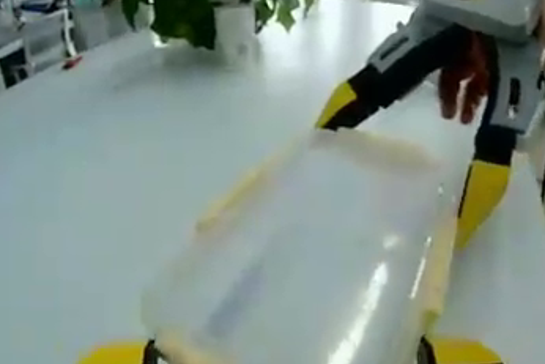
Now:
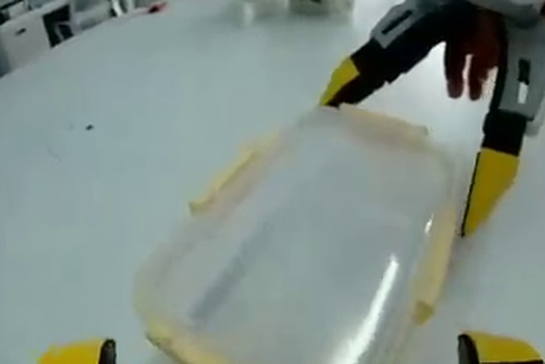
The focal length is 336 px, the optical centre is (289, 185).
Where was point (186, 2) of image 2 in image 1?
[102, 53]
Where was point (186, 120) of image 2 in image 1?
[11, 224]
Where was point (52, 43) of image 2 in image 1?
[7, 86]
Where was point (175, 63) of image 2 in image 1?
[41, 141]
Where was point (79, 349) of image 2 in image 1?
on the gripper
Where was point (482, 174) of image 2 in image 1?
moved
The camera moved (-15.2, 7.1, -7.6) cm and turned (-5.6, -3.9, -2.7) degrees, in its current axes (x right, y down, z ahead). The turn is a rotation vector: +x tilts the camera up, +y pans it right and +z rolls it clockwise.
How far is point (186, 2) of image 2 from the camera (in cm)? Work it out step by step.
Match in image 1: (102, 53)
Lens distortion: too large to triangulate
Depth ≈ 86.9 cm
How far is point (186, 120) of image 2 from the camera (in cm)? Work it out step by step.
Match in image 1: (11, 224)
Lens distortion: too large to triangulate
Depth ≈ 34.7 cm
